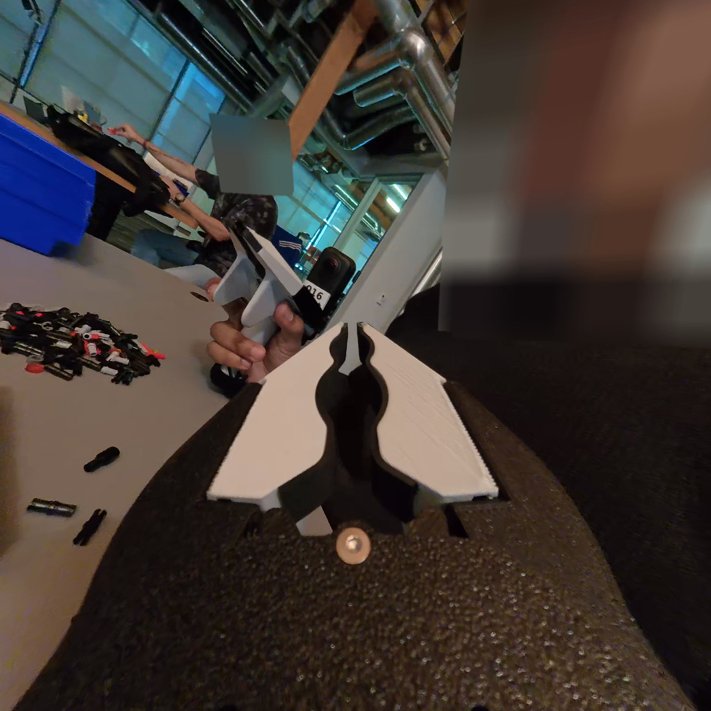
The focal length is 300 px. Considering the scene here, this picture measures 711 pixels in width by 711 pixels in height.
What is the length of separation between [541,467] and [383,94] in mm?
3330

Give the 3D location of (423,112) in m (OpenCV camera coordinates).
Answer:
(0.561, -2.007, 2.463)

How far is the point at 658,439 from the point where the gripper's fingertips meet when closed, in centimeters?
20.4

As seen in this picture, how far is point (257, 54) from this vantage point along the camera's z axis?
12.916 ft

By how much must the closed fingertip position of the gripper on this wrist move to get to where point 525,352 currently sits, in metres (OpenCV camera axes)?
(0.150, 0.012, 0.110)

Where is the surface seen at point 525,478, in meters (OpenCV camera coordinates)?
(0.038, 0.028, 0.067)

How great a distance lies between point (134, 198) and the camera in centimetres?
128.3

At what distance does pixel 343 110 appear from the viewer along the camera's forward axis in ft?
11.404

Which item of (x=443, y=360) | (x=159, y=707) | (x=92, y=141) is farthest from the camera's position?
(x=92, y=141)

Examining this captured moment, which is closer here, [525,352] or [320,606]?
[320,606]

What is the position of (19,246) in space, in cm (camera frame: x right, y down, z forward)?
(-37.8, -12.3, 33.6)

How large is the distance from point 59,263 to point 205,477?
0.452 meters

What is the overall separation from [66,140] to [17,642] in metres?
1.722

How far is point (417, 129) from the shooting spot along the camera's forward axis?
315.3cm

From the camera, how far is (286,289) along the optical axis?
250mm

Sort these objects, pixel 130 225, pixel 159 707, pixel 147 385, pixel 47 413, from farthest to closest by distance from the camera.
pixel 130 225 → pixel 147 385 → pixel 47 413 → pixel 159 707

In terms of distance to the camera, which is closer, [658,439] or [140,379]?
[658,439]

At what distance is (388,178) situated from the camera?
145.91 inches

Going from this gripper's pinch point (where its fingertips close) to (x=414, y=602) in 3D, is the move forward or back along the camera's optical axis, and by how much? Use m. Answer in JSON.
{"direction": "back", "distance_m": 0.107}

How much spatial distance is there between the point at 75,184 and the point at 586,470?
1.792 feet

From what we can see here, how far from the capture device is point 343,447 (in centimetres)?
31.3

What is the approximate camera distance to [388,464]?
0.071 m

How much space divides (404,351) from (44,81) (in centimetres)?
722.7

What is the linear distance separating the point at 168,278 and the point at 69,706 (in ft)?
2.092

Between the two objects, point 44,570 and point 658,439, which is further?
point 658,439

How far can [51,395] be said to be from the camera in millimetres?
189

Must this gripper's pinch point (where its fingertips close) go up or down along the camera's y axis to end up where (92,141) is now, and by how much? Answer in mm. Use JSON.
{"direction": "up", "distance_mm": 829}
